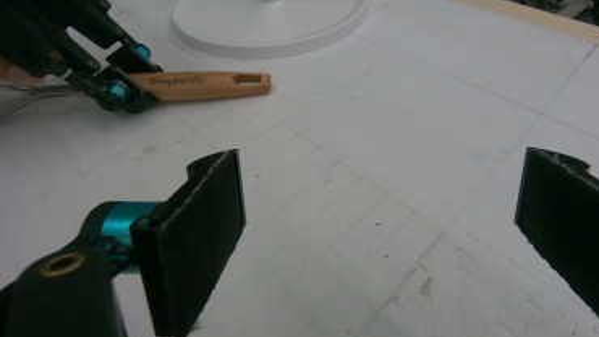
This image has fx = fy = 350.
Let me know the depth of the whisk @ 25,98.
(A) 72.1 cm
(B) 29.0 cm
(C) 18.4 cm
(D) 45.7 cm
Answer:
(B)
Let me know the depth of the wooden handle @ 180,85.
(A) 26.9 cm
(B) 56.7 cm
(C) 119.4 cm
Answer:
(A)
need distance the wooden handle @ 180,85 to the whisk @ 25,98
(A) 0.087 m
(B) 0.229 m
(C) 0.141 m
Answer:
(C)
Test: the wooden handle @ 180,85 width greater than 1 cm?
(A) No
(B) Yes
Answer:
(B)
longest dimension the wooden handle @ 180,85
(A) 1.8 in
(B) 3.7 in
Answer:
(B)
